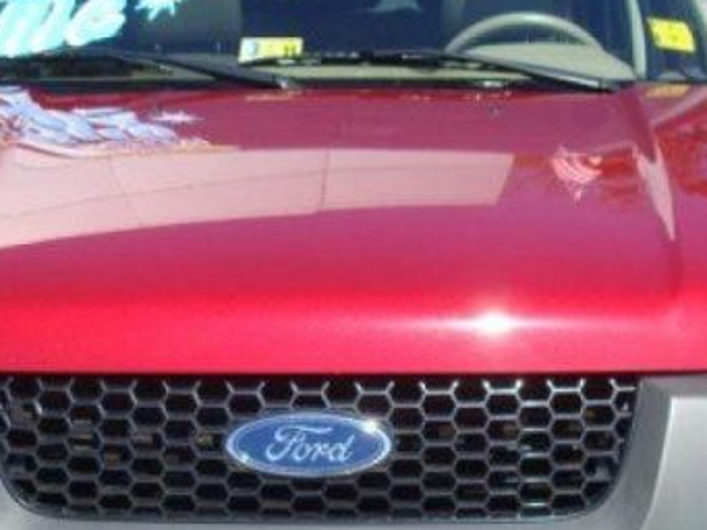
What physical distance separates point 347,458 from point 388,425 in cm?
7

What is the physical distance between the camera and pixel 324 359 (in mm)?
2386

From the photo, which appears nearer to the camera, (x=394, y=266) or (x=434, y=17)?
(x=394, y=266)

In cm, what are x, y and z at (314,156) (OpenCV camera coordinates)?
(-6, -16, 289)

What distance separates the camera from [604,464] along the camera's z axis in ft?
7.99

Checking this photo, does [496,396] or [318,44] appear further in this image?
[318,44]

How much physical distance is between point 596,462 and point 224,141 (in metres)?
0.88

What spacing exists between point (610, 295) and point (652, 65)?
4.49ft

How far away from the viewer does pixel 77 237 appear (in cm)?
259

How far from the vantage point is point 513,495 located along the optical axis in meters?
2.43

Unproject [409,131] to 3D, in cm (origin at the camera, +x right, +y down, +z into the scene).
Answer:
(9, -21, 306)

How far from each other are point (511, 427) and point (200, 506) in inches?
16.3

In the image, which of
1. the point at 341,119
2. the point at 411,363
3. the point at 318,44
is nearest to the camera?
the point at 411,363

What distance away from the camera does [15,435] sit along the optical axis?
8.07ft

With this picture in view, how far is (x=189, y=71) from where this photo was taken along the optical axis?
351 centimetres

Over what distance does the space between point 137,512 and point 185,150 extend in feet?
2.34

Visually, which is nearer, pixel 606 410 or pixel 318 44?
pixel 606 410

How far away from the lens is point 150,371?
94.5 inches

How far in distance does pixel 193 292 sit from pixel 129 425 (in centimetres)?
19

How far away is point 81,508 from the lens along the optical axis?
2.44m

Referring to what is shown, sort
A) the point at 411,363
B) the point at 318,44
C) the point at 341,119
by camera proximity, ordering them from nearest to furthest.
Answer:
the point at 411,363 → the point at 341,119 → the point at 318,44

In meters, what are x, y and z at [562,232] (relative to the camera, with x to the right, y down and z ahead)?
(0.28, -0.04, 2.58)

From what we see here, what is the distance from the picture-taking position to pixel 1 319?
8.01 ft
